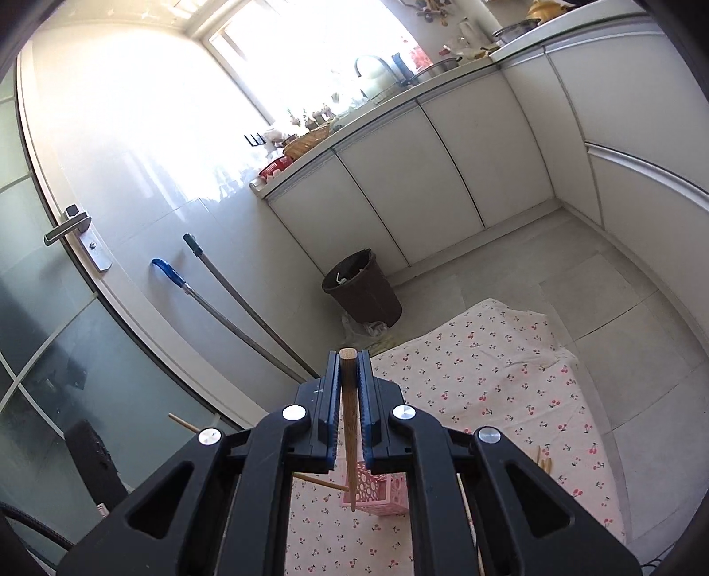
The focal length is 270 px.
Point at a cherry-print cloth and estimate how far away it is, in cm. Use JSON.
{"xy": [496, 367], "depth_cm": 42.1}
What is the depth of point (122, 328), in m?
0.395
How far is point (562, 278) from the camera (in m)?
0.747
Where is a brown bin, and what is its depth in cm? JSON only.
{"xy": [365, 297], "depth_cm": 107.2}
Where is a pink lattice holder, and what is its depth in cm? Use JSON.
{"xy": [392, 495], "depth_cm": 27.6}
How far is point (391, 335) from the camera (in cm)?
110.8
